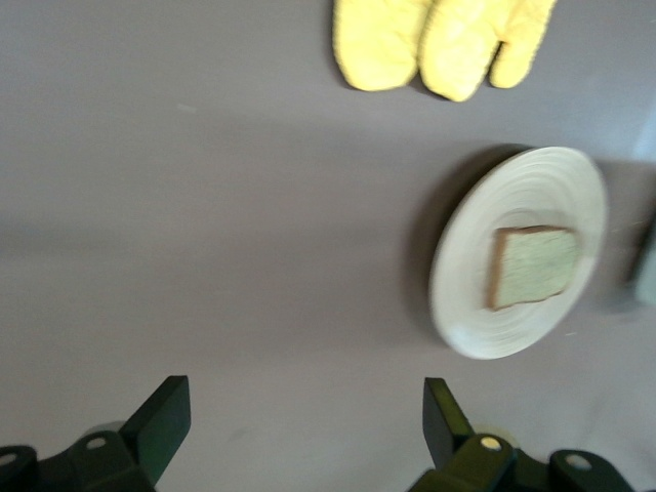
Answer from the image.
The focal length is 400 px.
Of the surface at <416, 360> and the surface at <440, 172>, which has the smaller depth?
Answer:
the surface at <440, 172>
So which is further, the surface at <63, 311> or the surface at <509, 293>?
Answer:
the surface at <509, 293>
Looking at this photo, what's the depth of the surface at <330, 357> (centimetres)? No need to be exact.
Answer:
50 cm
How far from the surface at <509, 293> is the surface at <330, 357> (centimetres)? No need to be exact.
Answer:
27 cm
